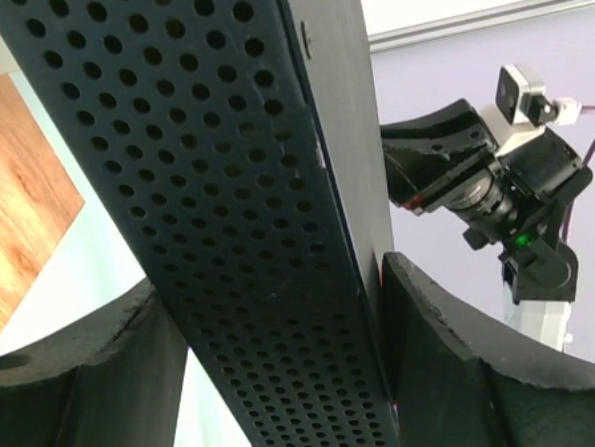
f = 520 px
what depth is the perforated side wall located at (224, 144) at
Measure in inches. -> approx. 3.2 inches
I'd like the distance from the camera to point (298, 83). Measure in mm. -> approx. 74 millimetres
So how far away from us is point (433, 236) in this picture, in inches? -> approx. 37.6 inches
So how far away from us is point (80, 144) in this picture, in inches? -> approx. 3.3 inches
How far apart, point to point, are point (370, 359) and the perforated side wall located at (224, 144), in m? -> approx. 0.060 metres
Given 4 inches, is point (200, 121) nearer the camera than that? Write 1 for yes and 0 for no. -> 1
